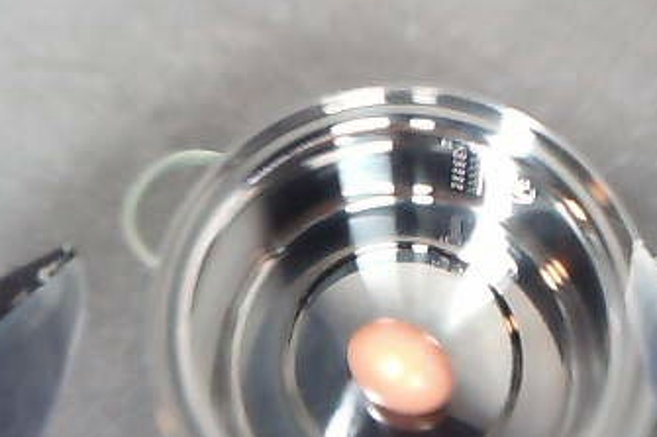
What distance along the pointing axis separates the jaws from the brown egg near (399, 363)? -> Something like 10.6 inches.
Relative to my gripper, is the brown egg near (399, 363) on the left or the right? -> I'm going with right.
